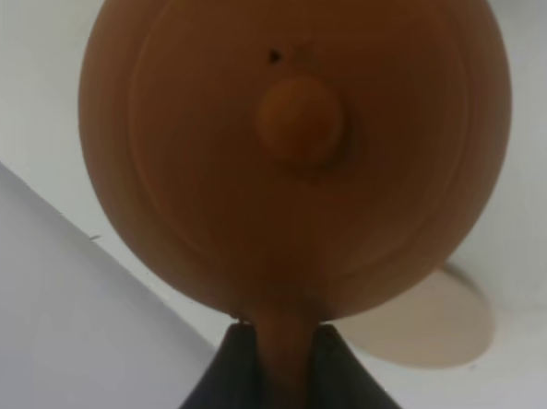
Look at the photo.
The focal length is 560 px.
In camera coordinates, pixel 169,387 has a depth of forty-seven centimetres.
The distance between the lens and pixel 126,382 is forty-four centimetres.
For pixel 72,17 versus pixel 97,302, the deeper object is pixel 97,302.
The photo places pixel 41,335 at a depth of thirty-eight centimetres.
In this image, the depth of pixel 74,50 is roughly twenty-five centimetres.
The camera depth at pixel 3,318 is thirty-six centimetres.
